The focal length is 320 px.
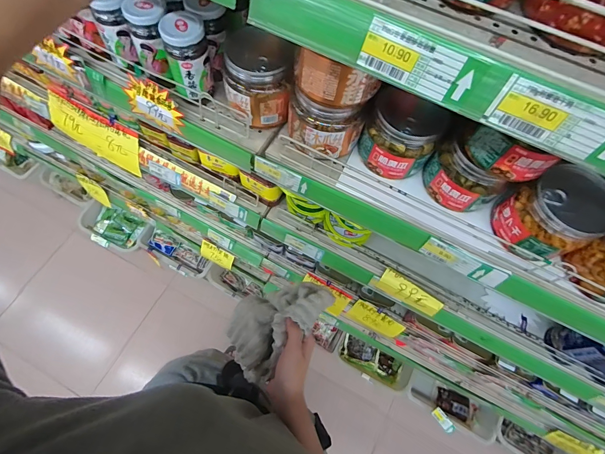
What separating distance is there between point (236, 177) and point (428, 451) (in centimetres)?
158.9

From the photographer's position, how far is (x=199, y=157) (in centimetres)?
68.4

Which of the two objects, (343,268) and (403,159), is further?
(343,268)

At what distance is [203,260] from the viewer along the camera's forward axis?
4.429ft

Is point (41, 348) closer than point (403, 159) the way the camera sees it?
No

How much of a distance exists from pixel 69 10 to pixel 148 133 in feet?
1.655

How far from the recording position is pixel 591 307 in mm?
446

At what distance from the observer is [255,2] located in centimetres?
29.0

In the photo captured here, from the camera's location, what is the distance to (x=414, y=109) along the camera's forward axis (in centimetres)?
49.2

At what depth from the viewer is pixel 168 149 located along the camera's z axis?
704 millimetres

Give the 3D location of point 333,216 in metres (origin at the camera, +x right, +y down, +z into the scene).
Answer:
(0.059, -0.019, 0.648)

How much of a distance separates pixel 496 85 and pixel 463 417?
137.9 cm

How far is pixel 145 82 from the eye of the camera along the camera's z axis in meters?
0.493

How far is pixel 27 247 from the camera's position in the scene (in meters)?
1.401

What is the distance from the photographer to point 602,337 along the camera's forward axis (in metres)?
0.473

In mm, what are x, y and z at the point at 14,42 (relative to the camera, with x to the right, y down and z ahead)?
(-195, -123, 214)

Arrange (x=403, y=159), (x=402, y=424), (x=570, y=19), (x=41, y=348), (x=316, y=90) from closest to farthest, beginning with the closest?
(x=570, y=19) → (x=316, y=90) → (x=403, y=159) → (x=41, y=348) → (x=402, y=424)

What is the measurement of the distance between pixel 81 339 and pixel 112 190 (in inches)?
30.34

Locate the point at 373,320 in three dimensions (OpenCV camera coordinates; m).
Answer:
(0.190, 0.254, 0.870)

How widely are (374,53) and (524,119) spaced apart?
129 millimetres

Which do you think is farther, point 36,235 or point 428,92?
point 36,235

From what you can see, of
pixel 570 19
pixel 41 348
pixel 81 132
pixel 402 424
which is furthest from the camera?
pixel 402 424

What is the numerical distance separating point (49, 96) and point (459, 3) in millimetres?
855
